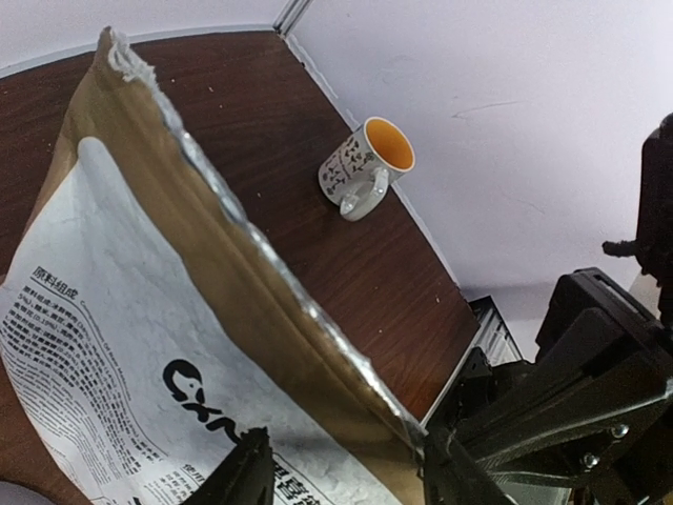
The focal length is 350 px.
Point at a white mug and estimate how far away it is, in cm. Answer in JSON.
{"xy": [374, 157], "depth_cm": 42.2}
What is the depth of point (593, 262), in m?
0.509
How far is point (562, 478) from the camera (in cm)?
10.1
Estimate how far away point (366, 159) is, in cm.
43.1
